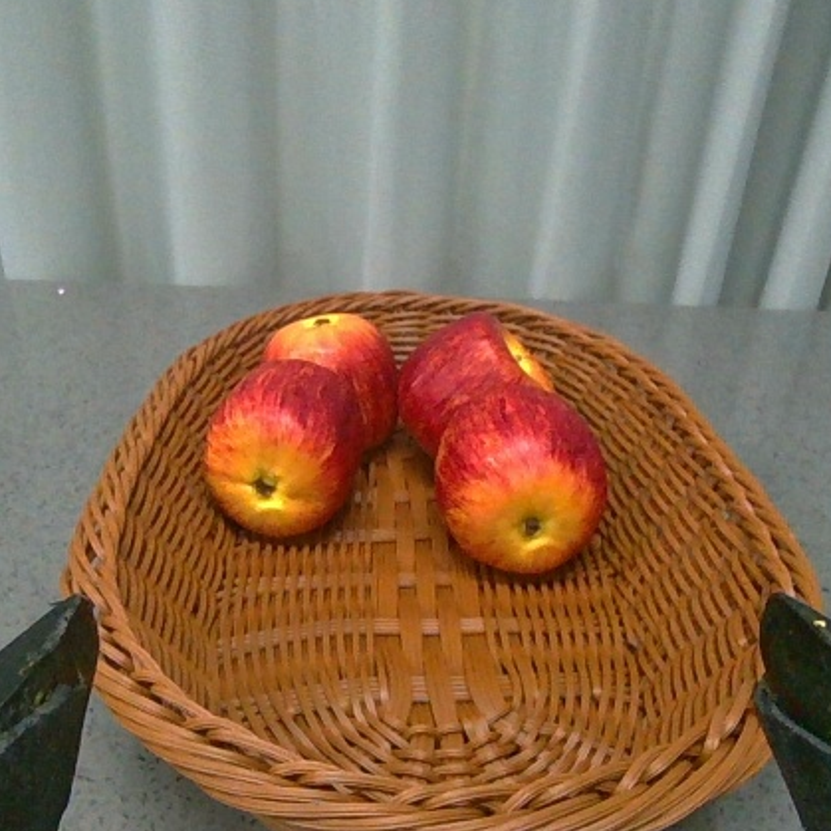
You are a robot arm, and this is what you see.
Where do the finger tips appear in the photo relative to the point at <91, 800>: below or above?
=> The finger tips appear above the point at <91, 800> in the photo.
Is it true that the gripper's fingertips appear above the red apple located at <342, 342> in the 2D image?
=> No.
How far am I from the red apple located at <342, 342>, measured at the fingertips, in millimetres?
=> I estimate 270 mm.
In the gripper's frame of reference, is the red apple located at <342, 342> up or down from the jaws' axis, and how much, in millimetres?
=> Move 72 mm down.
